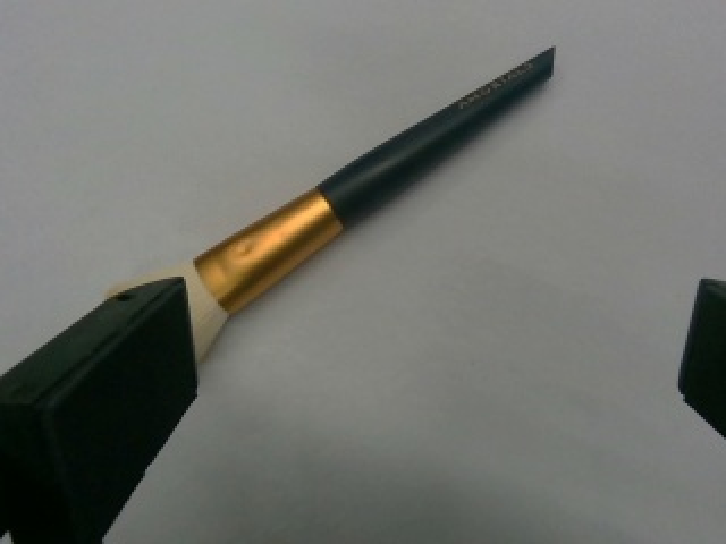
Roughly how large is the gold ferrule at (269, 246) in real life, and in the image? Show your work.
Real span ~ 4.6 cm
Opposite edges: (209, 290), (328, 204)
Span in pixels = sqrt((328 - 209)**2 + (290 - 204)**2) = 147 px
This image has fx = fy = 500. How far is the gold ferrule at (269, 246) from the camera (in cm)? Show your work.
Distance = focal length * real span / span in pixels = 500 * 4.6 / 147 = 15.6 cm
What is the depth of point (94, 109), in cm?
19.0
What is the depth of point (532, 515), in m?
0.146
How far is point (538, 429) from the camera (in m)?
0.152
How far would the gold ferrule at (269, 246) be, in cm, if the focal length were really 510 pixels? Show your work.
Distance = focal length * real span / span in pixels = 510 * 4.6 / 147 = 16.0 cm
